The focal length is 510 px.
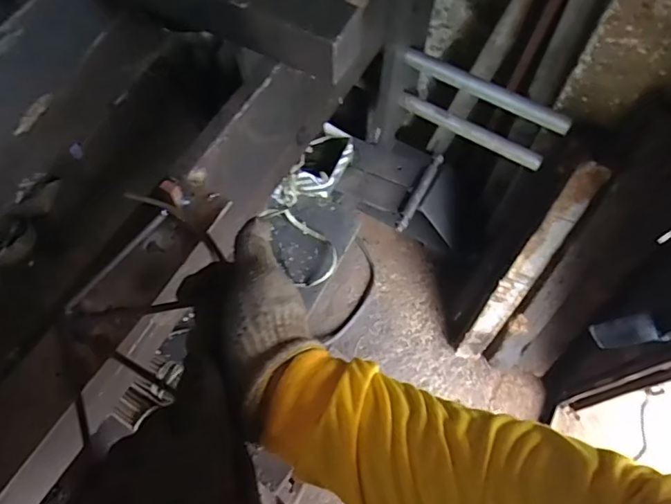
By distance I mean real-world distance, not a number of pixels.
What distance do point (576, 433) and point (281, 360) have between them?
3.940 feet

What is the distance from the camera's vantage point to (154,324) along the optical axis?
50.4 centimetres

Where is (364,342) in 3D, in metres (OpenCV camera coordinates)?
(0.076, 0.237, 1.333)

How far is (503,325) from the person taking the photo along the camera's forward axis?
118.6 centimetres

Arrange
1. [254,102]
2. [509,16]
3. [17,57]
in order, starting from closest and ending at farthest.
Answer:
[254,102] < [17,57] < [509,16]

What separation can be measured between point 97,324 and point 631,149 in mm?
912

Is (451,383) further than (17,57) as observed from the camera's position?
Yes

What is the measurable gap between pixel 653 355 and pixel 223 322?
79.3 centimetres

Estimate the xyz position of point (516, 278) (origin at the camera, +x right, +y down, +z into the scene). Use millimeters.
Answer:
(383, 56, 1072)

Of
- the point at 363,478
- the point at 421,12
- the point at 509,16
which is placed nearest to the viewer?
the point at 363,478

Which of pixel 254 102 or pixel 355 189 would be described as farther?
pixel 355 189

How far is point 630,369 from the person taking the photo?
903 millimetres

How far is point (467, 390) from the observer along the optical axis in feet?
4.222

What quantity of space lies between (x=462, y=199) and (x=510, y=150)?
19.34 inches

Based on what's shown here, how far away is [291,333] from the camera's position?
0.324m

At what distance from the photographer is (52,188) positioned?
145.4 centimetres

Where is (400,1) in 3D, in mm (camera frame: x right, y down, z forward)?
(84, -323, 654)

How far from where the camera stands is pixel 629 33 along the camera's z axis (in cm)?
74.5

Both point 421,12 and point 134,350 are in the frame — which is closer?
point 134,350

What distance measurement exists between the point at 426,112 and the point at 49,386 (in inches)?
27.52

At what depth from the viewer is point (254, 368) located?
1.001ft

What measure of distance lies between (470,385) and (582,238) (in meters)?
0.505

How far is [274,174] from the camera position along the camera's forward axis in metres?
0.585
